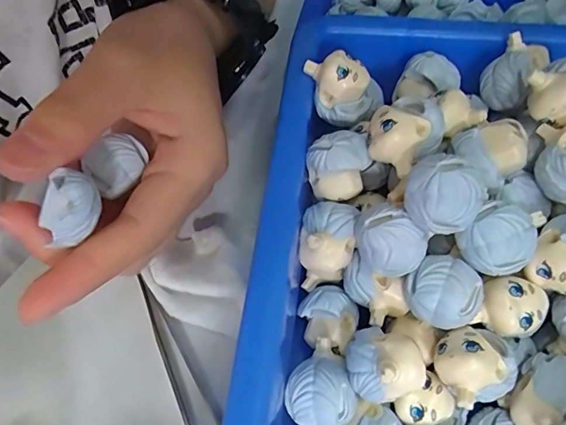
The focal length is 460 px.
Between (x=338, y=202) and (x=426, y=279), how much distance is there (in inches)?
1.64

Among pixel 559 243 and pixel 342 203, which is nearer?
pixel 559 243

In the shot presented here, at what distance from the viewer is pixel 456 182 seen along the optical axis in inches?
5.36

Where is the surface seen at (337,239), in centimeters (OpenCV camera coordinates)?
(1.9, 1.0, 16.1)

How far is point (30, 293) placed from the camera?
0.136 metres

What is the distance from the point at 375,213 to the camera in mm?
150

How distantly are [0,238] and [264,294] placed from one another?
0.309 meters

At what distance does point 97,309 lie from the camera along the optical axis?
0.666ft

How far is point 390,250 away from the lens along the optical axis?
0.149m

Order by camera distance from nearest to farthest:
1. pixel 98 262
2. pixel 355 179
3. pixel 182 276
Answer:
pixel 98 262 → pixel 355 179 → pixel 182 276

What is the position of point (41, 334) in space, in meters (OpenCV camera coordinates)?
(-0.105, 0.053, 0.200)

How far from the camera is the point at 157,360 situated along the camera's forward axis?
0.188 m

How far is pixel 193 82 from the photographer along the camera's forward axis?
172 mm

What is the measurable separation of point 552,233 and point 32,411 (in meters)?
0.204

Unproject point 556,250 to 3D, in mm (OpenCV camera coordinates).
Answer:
(87, 12, 146)

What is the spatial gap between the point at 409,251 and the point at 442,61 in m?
0.087

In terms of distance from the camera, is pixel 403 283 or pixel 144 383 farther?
pixel 144 383

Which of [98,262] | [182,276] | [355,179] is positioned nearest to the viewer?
[98,262]

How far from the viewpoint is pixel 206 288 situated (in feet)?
0.614

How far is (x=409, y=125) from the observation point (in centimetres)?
15.2

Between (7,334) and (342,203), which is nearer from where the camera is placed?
(342,203)

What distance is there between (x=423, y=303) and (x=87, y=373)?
0.456 ft

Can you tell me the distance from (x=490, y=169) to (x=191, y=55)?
116 millimetres
